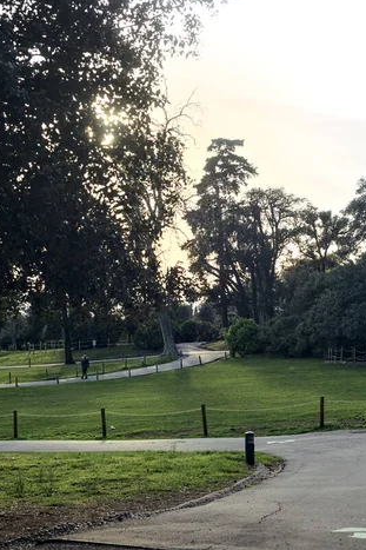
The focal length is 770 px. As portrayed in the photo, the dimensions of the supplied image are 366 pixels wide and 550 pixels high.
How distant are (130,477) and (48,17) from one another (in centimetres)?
765

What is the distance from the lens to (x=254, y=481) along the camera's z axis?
13.3m

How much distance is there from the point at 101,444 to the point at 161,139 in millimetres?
13201

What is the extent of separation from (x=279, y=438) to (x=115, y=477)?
9.15m

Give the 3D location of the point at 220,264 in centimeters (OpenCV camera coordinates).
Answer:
(388, -109, 7923)

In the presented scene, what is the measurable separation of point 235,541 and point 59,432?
20.2 metres

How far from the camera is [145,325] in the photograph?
10.5m

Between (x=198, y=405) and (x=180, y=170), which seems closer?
(x=180, y=170)

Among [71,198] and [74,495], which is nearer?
[71,198]

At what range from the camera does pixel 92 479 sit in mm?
12973

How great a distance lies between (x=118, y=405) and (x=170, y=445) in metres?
15.3

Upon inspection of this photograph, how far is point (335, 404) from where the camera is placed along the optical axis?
96.6 feet

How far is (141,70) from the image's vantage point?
10.7 meters

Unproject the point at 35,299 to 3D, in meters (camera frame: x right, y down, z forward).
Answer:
(-1.80, 0.30, 9.42)

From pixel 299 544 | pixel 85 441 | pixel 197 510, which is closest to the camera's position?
pixel 299 544

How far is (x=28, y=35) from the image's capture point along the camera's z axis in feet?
31.0

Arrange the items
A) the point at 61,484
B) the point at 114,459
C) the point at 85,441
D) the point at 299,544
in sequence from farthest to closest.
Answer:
the point at 85,441 > the point at 114,459 > the point at 61,484 > the point at 299,544

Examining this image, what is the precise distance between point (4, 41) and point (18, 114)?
32.4 inches

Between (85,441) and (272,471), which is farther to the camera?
(85,441)

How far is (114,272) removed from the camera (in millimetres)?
8563

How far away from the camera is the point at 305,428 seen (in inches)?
919

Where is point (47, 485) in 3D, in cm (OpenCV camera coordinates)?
(-217, 338, 1232)

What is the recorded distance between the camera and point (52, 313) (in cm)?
1082
